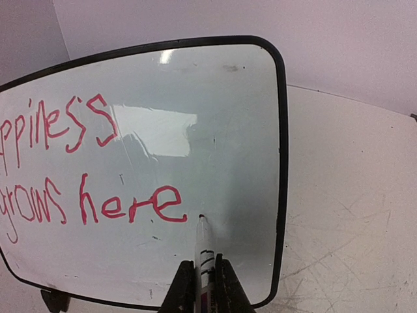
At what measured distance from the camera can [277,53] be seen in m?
0.12

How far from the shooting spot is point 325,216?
25.0 centimetres

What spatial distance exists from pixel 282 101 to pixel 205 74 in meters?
0.05

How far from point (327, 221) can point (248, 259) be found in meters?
0.15

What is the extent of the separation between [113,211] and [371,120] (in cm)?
49.7

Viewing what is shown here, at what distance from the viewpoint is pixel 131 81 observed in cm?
12.8

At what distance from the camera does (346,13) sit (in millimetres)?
339

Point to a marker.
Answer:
(203,238)

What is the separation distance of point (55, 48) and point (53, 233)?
765 mm

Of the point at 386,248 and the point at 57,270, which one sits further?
the point at 386,248

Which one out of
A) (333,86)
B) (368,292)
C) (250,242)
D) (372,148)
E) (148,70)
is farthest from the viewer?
(333,86)

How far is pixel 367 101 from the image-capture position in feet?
1.49

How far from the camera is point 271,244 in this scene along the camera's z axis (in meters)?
0.15

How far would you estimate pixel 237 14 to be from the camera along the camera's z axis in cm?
43.6

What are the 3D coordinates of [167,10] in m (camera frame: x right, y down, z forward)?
(-0.091, -0.367, 0.477)

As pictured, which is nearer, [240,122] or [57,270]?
[240,122]

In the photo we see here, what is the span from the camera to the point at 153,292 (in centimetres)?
16.1

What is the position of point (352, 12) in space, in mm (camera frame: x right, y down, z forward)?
(311, -303, 332)
